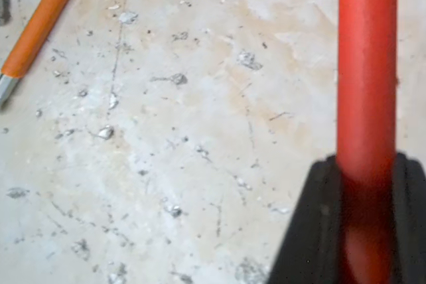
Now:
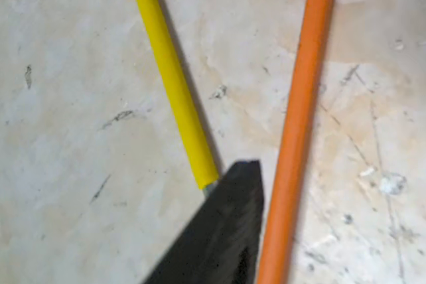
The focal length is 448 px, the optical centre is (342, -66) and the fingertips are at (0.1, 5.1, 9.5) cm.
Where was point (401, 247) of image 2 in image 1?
[120, 55]
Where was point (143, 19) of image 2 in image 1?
out of view
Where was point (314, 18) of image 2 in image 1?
out of view
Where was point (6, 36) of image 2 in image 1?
out of view
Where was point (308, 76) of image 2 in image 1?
out of view
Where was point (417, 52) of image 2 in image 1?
out of view
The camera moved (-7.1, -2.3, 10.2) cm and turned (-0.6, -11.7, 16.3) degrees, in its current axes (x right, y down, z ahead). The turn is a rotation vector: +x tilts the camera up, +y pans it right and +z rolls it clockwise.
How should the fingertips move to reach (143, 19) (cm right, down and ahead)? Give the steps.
In image 1: out of view, so can't triangulate
Depth by eye ≈ 21.4 cm
Right of the camera ≈ -9.5 cm
Down from the camera ≈ 3.8 cm
Offset = (right, down, depth) - fingertips = (-9.5, 3.8, 21.4) - (0.1, 5.1, 9.5) = (-9.6, -1.3, 11.9) cm
Would closing now pinch that exact spot? no
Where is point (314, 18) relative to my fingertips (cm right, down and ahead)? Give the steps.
In image 1: out of view, so can't triangulate
Depth by eye ≈ 18.9 cm
Right of the camera ≈ -1.1 cm
Down from the camera ≈ 3.3 cm
Offset = (right, down, depth) - fingertips = (-1.1, 3.3, 18.9) - (0.1, 5.1, 9.5) = (-1.2, -1.8, 9.4) cm
Would closing now pinch that exact spot? no
